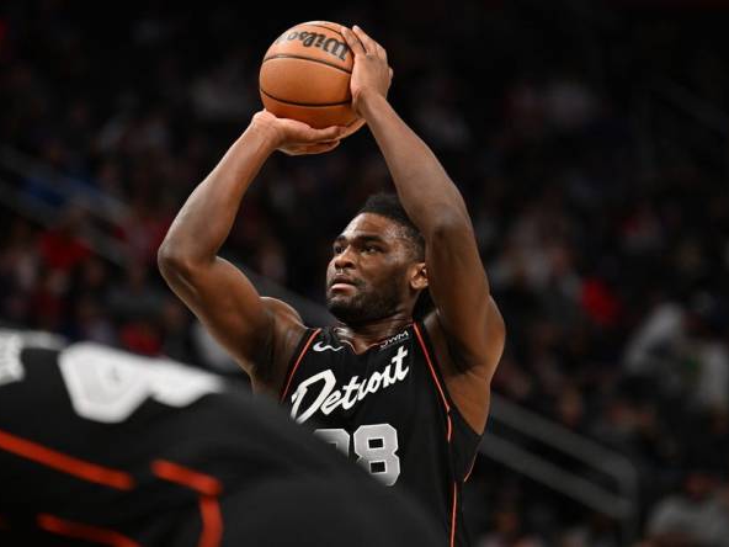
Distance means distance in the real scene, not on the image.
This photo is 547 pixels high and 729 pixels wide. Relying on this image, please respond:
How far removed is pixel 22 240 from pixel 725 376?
659 cm

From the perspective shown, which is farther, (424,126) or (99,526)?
(424,126)

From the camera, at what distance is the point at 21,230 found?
75.3 ft

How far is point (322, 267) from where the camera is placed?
79.6ft

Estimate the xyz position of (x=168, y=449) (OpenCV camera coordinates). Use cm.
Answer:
(-35, 31, 507)

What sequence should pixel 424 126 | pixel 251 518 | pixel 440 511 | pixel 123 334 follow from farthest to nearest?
pixel 424 126 → pixel 123 334 → pixel 440 511 → pixel 251 518

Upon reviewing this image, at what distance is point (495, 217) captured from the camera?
93.7 feet

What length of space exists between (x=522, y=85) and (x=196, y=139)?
7.76 metres

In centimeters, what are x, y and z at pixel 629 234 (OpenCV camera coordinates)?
(271, -40, 2935)

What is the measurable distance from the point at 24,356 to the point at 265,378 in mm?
3834

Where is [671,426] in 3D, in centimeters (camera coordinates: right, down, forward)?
(251, 125, 2347)

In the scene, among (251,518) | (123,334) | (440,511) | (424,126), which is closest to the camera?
(251,518)

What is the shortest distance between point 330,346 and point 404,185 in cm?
73

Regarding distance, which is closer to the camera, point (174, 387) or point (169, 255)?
point (174, 387)

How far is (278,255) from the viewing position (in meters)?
23.8

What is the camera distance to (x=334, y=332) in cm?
930

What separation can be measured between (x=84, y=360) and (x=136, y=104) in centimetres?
2306

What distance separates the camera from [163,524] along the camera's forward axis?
16.4 ft

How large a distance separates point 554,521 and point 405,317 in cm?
1234

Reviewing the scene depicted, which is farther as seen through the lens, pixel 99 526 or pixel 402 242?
pixel 402 242

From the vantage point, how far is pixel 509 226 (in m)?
28.7

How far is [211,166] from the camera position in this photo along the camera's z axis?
2656 centimetres

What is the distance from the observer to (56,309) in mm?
21433
